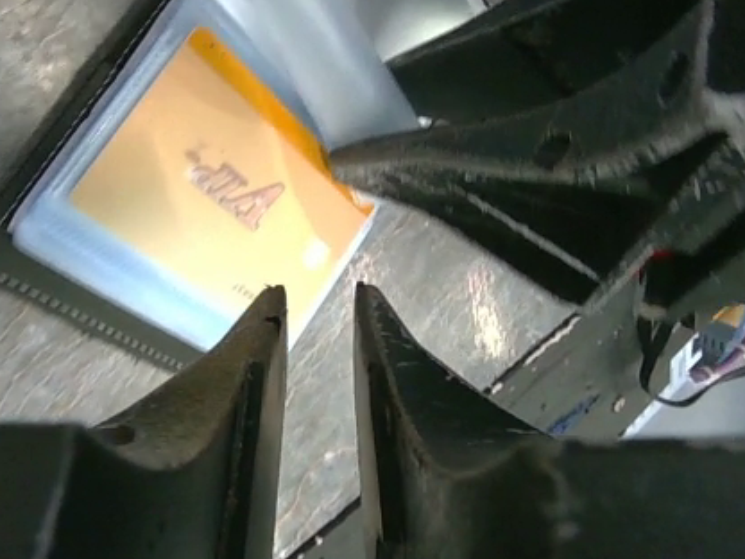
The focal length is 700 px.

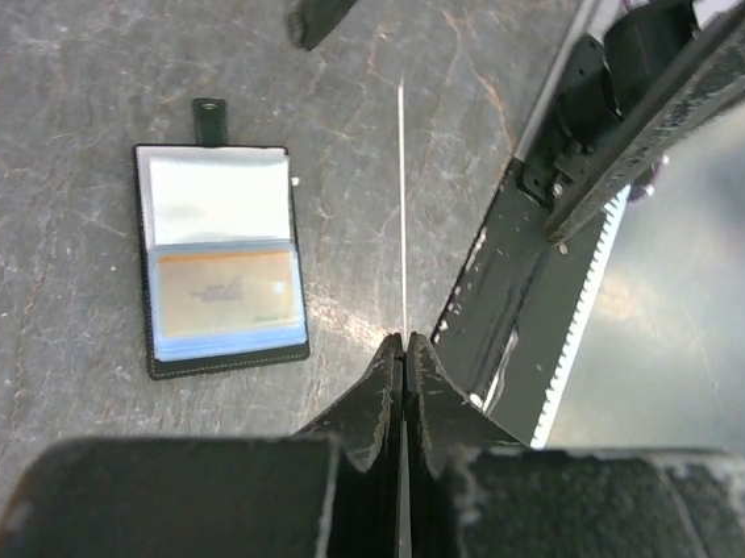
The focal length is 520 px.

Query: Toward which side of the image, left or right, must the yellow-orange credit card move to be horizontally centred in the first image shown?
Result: Right.
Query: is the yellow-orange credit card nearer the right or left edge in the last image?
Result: Left.
